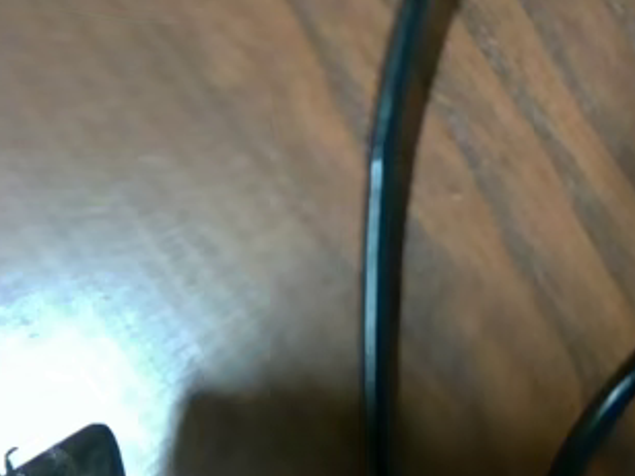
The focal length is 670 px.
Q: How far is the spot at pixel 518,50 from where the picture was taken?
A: Looks like 11.4 centimetres.
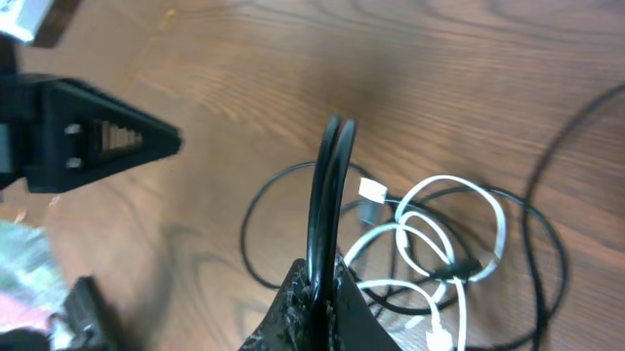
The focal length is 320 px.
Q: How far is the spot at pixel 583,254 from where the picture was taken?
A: Looks like 24.4 centimetres.
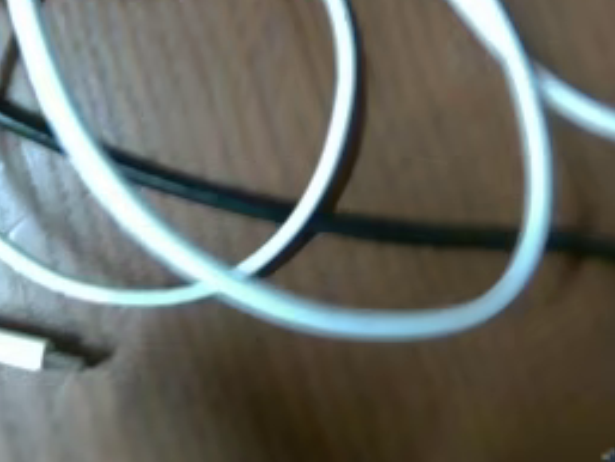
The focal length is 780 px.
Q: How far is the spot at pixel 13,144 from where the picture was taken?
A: Looks like 14.4 centimetres.
